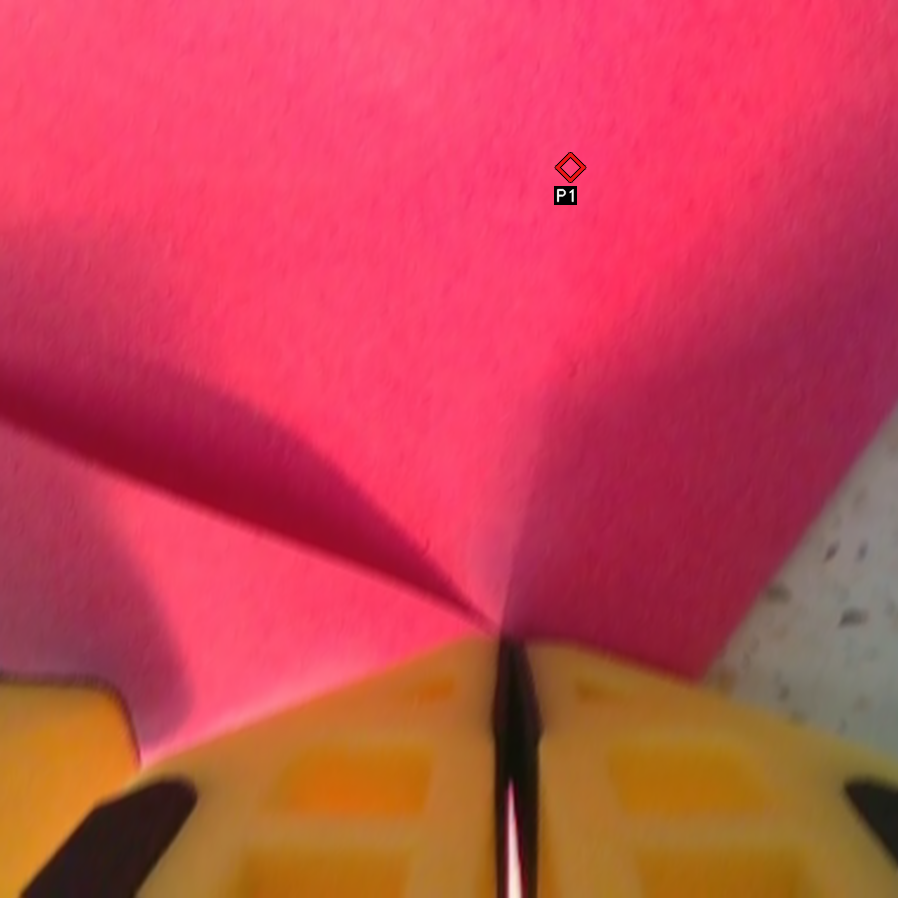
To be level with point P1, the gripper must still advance 1 cm.
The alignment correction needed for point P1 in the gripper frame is 0 cm right and 5 cm up.
